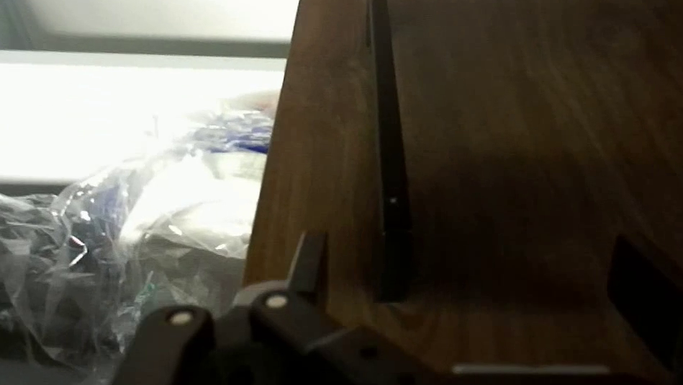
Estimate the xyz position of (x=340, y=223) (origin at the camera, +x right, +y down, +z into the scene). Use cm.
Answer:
(0.0, 1.2, 19.9)

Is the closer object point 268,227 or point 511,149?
point 268,227

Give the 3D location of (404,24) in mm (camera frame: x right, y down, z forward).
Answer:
(41, -107, 336)

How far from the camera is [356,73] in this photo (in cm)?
28.3

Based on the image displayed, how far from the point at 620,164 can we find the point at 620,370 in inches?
4.31

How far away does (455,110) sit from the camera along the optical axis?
262 millimetres

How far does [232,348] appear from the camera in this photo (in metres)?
0.11

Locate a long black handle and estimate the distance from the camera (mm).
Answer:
[389,121], 194 mm

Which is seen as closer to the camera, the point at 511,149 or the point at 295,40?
the point at 511,149

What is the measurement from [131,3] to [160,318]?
610 millimetres

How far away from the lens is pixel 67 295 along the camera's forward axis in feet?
0.92

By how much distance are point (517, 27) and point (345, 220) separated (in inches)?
8.46

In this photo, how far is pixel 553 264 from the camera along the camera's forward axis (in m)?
0.19

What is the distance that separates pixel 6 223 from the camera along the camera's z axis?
0.31 meters

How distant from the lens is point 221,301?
0.27 metres

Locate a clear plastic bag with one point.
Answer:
(70, 250)

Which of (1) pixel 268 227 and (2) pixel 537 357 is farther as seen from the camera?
(1) pixel 268 227

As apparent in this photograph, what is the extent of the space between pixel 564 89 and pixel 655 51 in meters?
0.09

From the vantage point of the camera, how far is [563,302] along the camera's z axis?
176mm
